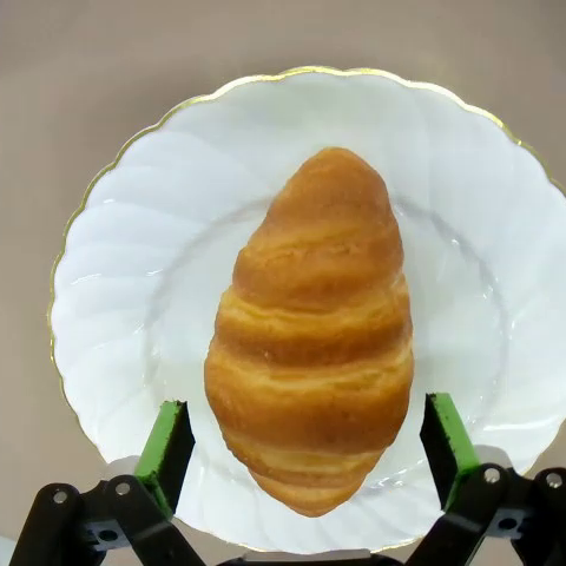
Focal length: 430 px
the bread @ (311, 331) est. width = 6.2 centimeters
